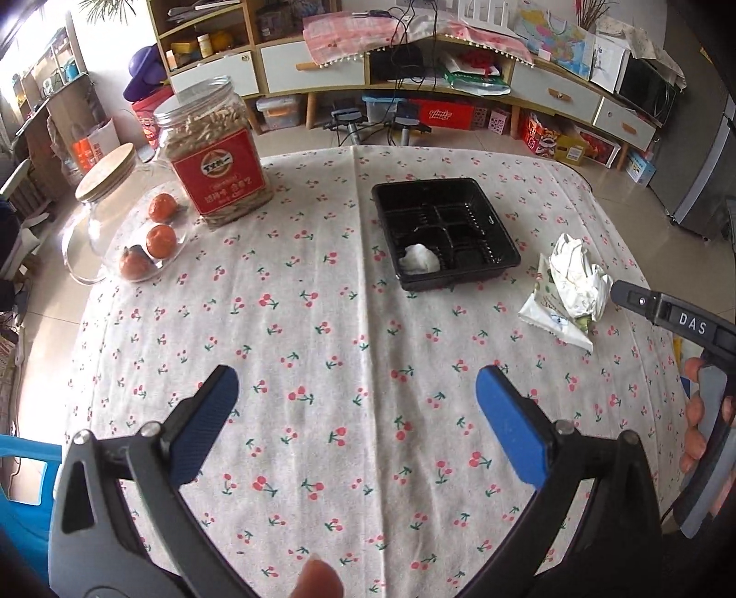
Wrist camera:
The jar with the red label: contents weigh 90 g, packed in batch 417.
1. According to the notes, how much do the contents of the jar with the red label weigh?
90 g
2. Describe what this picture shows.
A gripper with blue pads is held over a table with a cherry-patterned cloth, on which there are a black tray, a jar with a red label, a clear container with round reddish items, and some crumpled white scraps.
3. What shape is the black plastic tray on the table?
The black tray is roughly square with slightly rounded corners.
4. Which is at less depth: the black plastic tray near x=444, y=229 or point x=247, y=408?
point x=247, y=408
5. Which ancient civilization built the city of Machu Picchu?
The Inca.
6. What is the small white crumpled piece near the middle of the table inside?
The black plastic tray.
